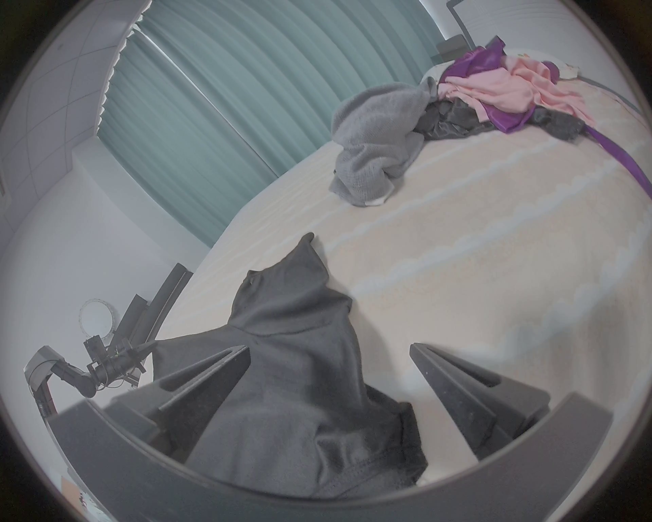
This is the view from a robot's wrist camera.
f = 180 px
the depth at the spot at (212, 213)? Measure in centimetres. 191 cm.
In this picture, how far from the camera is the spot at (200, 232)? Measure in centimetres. 217 cm.
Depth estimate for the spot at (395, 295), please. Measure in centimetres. 13 cm.
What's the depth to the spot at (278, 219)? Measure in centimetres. 42 cm.
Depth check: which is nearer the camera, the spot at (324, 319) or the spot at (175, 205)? The spot at (324, 319).
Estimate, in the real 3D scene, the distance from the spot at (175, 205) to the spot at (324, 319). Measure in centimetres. 270 cm.
